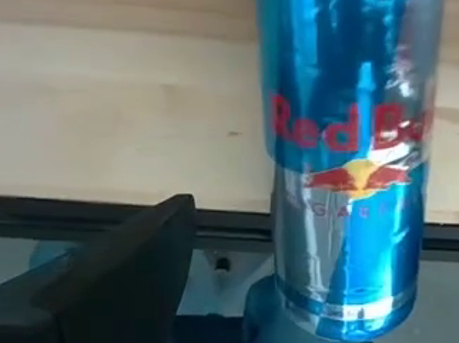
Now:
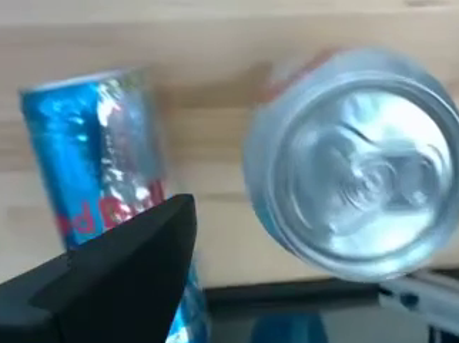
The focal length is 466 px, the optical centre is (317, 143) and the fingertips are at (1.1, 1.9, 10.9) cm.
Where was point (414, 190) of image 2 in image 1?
out of view
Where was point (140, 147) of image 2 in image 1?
[423, 32]
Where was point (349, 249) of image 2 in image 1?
out of view
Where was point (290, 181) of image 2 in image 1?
out of view
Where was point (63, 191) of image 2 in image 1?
[297, 79]
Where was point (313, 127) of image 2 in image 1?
out of view
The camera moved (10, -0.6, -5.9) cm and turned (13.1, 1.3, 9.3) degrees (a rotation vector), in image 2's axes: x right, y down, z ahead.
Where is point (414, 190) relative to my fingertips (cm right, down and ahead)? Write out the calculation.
In image 1: out of view, so can't triangulate
Estimated depth ≈ 14.9 cm
Right of the camera = (x - centre x) * depth / focal length = (414 - 317) * 14.9 / 466 = 3.1 cm
Down from the camera = (y - centre y) * depth / focal length = (190 - 143) * 14.9 / 466 = 1.5 cm
From the fingertips = (right, down, depth) - fingertips = (3.1, 1.5, 14.9) - (1.1, 1.9, 10.9) = (2.0, -0.4, 4.0) cm
Would the fingertips close on that exact spot? no
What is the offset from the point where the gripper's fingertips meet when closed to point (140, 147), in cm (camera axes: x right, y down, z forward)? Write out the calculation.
In image 1: (423, 32)
Lens distortion: small
Corrected for the turn = (423, 32) rotated by (-13.1, -1.3, -9.3) degrees = (399, 126)
Shift in x = 399 - 140 = 259 px
Pixels from centre = 399 - 317 = 82 px
Depth = (focal length * move right - pixels from centre * move ahead) / shift = (466 * 10 - 82 * (-5.9)) / 259 = (4660 - (-483.8)) / 259 = 5143.8 / 259 = 19.9 cm
Right of the camera = (x - centre x) * depth / focal length = (140 - 317) * 19.9 / 466 = -7.6 cm
Down from the camera = (y - centre y) * depth / focal length = (147 - 143) * 19.9 / 466 = 0.2 cm
From the fingertips = (right, down, depth) - fingertips = (-7.6, 0.2, 19.9) - (1.1, 1.9, 10.9) = (-8.7, -1.7, 9.0) cm
Would the fingertips close on that exact spot? no
